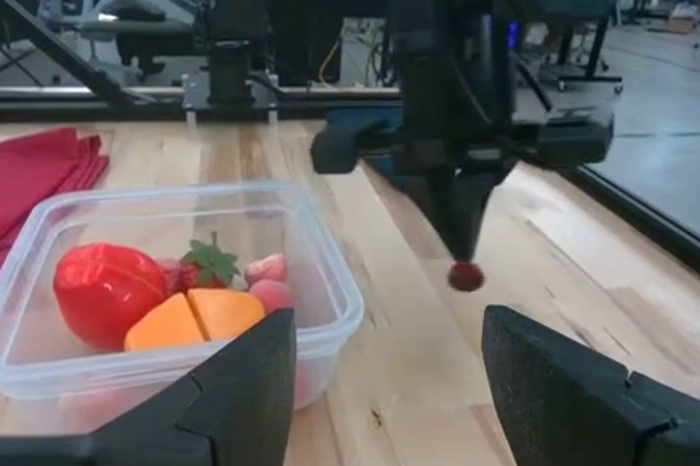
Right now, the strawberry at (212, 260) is 236 mm from the gripper tips.
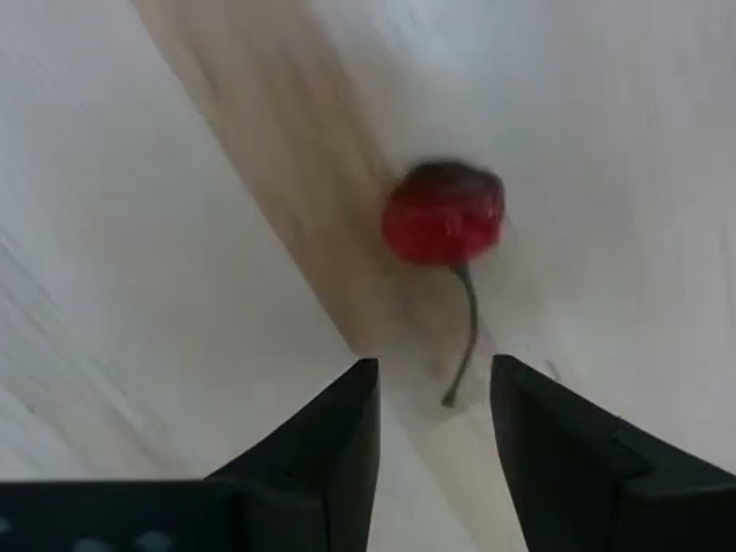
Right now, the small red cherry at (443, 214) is 38 mm from the gripper tips.
